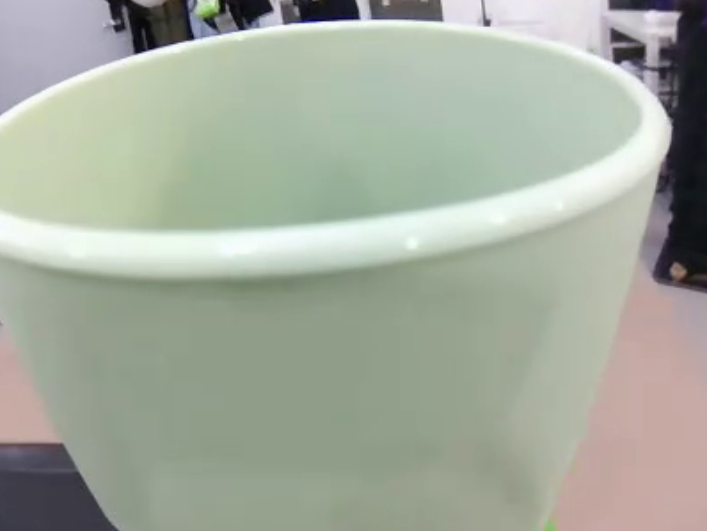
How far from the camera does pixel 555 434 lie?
6.8 centimetres

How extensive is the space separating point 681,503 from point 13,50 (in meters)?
4.328

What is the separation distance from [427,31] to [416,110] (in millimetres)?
14

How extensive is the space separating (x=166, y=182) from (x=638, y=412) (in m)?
0.332

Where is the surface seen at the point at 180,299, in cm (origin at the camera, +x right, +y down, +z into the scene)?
(-1.3, 0.3, 4.9)

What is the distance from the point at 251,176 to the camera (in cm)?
11.8

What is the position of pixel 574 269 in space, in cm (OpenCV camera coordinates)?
(1.9, 0.0, 5.4)

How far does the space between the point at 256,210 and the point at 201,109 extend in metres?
0.022

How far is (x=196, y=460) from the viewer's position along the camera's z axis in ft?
0.196

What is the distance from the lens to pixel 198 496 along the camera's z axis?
0.063 m

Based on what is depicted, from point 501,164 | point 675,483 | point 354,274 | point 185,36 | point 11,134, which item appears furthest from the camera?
point 185,36

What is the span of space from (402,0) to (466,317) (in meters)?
3.839

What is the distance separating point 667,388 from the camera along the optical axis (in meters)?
0.365

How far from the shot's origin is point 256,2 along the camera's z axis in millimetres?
700

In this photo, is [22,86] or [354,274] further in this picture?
[22,86]

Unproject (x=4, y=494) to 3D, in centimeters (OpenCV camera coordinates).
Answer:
(-22.4, 14.3, 35.2)

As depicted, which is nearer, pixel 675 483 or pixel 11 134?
pixel 11 134

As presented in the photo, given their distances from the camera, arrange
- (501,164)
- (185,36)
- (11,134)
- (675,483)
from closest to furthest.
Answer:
(11,134) < (501,164) < (675,483) < (185,36)

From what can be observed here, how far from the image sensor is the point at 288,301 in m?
0.049

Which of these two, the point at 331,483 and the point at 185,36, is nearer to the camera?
the point at 331,483

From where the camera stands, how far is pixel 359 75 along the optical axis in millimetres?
113

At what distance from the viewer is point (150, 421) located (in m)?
0.058

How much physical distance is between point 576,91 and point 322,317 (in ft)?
0.193
